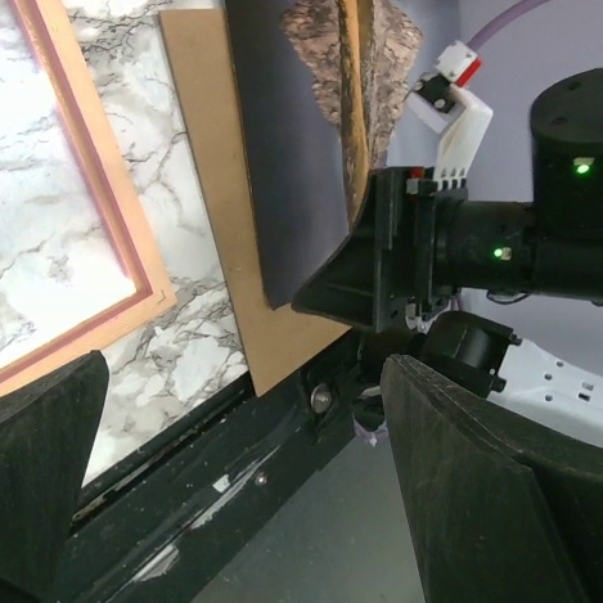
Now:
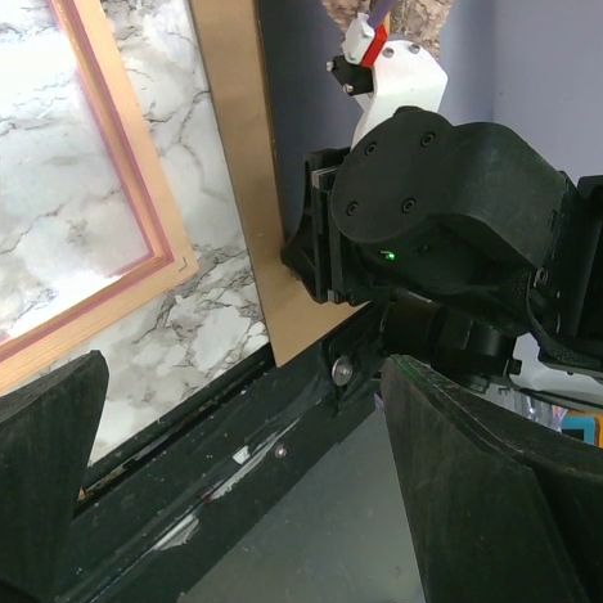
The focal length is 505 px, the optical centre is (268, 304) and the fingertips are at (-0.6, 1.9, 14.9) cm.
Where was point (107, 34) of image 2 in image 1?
[88, 81]
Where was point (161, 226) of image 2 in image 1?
[140, 260]
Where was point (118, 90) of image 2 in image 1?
[98, 132]
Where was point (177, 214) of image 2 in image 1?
[156, 248]
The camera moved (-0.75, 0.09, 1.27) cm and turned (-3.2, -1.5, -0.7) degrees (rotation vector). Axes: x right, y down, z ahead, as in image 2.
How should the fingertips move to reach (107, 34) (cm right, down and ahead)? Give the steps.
In image 1: (88, 81)
Lens distortion: small, but the parallax is too slight for a reliable depth
Depth by eye ≈ 27.4 cm
Right of the camera ≈ -8.8 cm
Down from the camera ≈ -14.8 cm
Offset = (right, down, depth) − fingertips = (-8.8, -14.8, 27.4) − (-0.6, 1.9, 14.9) = (-8.2, -16.7, 12.5) cm
Would closing now pinch that exact spot? no
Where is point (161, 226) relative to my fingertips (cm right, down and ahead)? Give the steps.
In image 1: (140, 260)
Lens distortion: small
Without the rotation = (140, 260) rotated by (3.2, 1.5, 0.7) degrees = (154, 230)
Disparity in x = 154 − 161 = -7 px, too small to triangulate
Depth by eye ≈ 31.6 cm
Right of the camera = (x − centre x) × depth / focal length = (161 − 268) × 31.6 / 505 = -6.7 cm
Down from the camera = (y − centre y) × depth / focal length = (226 − 304) × 31.6 / 505 = -4.9 cm
Offset = (right, down, depth) − fingertips = (-6.7, -4.9, 31.6) − (-0.6, 1.9, 14.9) = (-6.1, -6.8, 16.7) cm
Would closing now pinch that exact spot? no
